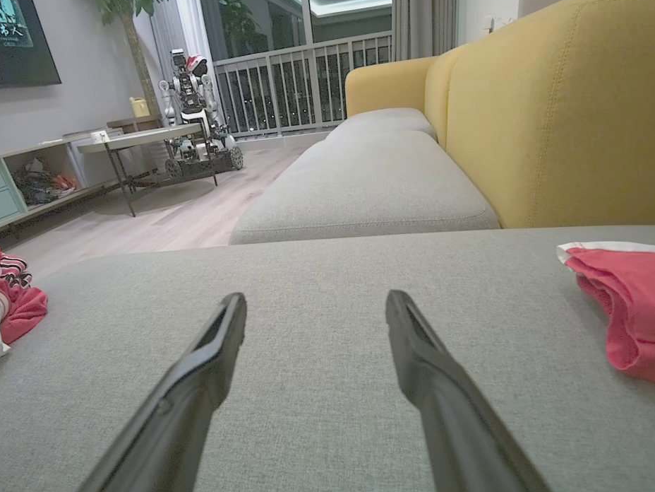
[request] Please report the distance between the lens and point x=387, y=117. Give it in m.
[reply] 2.16
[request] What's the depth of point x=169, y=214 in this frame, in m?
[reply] 2.18
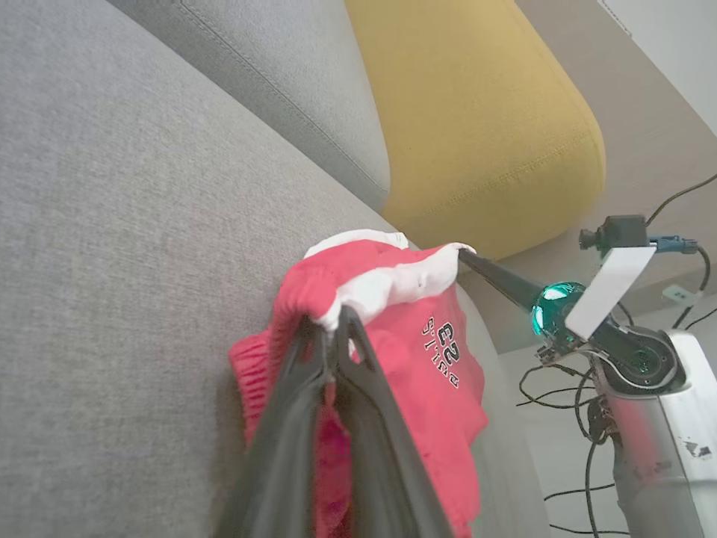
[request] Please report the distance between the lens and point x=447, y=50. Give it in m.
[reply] 0.78
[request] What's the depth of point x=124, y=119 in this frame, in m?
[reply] 0.15
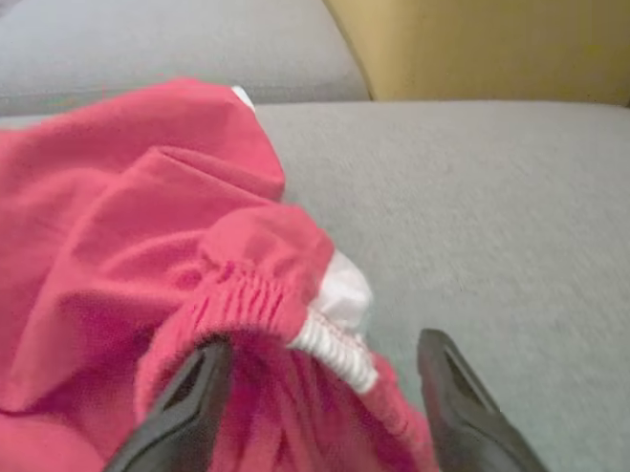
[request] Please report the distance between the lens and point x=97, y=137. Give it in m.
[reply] 0.19
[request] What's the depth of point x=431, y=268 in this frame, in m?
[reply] 0.24
